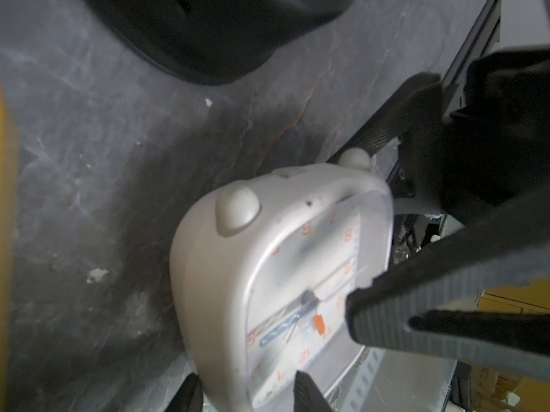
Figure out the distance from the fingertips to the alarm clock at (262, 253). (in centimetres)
5.5 cm
